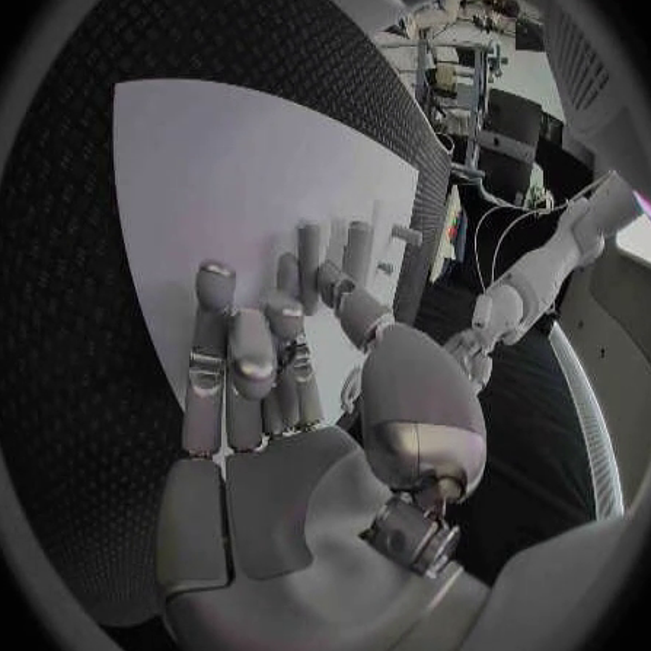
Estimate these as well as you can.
Operator: Given the surface at (274, 206) and the surface at (468, 280), return the one closer to the camera.
Robot: The surface at (274, 206)
Operator: Give me the depth of the surface at (206, 251).
Robot: 0.091 metres
Operator: Identify whichever of the surface at (165, 195) and the surface at (446, 265) lies farther from the camera.
Robot: The surface at (446, 265)
Operator: What's the range from the camera to the surface at (225, 211)?
Robot: 0.091 metres
Operator: distance from camera to the surface at (162, 207)?
Robot: 0.065 metres
Operator: Distance of the surface at (162, 207) relative to the surface at (206, 251)?
Robot: 0.031 metres
